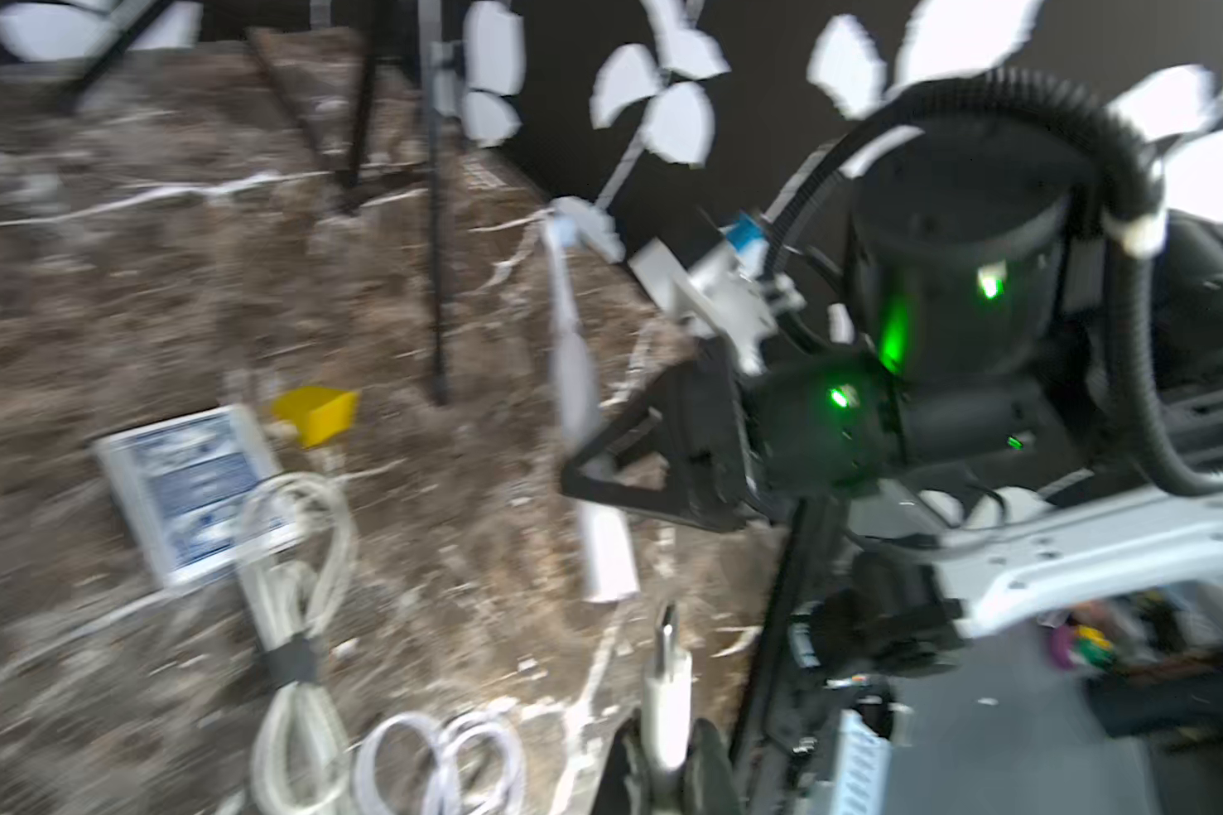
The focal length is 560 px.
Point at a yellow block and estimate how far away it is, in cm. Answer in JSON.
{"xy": [321, 409], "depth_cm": 36.2}
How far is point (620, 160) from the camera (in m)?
0.673
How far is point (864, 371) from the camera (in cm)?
21.8
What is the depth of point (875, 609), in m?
0.412
